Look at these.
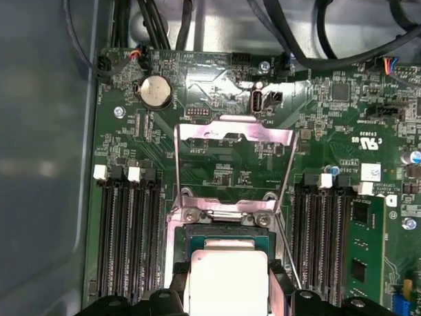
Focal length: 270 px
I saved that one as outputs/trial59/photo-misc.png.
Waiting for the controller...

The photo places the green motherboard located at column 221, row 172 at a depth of 7.1 inches.
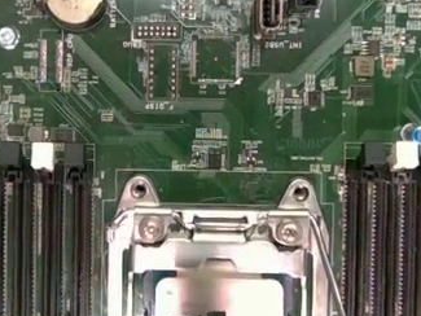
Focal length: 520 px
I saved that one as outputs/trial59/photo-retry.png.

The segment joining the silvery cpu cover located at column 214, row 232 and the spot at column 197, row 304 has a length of 0.9 inches.
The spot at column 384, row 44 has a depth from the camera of 7.1 inches.
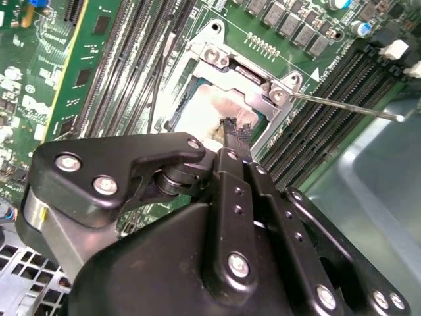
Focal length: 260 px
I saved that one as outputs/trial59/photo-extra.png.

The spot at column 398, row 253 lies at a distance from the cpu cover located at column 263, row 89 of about 4.4 inches.
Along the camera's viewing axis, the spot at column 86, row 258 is 2.4 inches out.
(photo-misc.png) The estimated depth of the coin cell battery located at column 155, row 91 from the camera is 6.9 inches.
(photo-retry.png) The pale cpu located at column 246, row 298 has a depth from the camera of 6.9 inches.
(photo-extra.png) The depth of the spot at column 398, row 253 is 4.9 inches.
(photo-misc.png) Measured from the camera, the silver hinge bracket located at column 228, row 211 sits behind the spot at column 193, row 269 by 1.0 inches.
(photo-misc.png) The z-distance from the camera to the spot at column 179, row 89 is 7.2 inches.
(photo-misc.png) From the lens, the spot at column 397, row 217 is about 7.0 inches away.
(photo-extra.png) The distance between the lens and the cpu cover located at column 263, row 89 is 6.2 inches.
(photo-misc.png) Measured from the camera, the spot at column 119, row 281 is 6.8 inches away.
